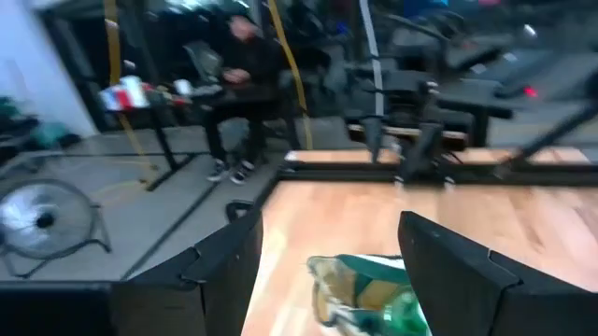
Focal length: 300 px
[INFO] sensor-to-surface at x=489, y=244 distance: 0.51 m.
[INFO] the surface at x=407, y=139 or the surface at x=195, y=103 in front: The surface at x=407, y=139.
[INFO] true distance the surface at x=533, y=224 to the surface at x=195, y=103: 2.11 m.
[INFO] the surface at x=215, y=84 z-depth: 2.41 m.
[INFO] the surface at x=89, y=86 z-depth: 4.13 m.
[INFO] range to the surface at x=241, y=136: 3.16 m.
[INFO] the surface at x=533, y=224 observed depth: 0.54 m.
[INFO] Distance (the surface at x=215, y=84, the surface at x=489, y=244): 2.30 m.
